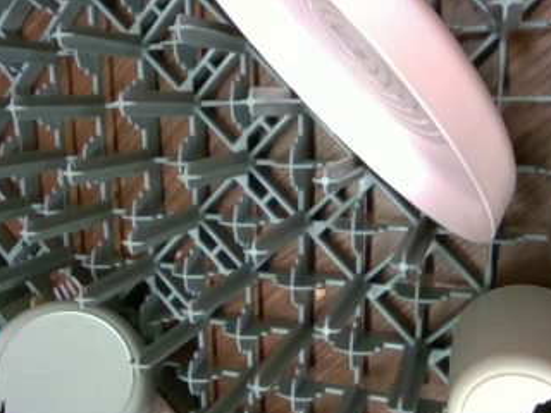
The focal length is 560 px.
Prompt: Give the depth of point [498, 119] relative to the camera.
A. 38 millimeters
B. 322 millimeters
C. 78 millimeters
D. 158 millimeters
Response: D. 158 millimeters

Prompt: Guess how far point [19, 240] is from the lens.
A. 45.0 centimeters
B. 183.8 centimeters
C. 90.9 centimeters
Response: A. 45.0 centimeters

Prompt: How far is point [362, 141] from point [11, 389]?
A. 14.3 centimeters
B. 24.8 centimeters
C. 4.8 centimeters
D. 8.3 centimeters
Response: B. 24.8 centimeters

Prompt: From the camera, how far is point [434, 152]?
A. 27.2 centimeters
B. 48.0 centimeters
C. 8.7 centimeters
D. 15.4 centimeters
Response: A. 27.2 centimeters

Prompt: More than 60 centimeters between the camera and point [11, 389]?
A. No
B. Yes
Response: A. No

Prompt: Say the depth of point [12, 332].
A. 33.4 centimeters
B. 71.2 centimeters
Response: A. 33.4 centimeters

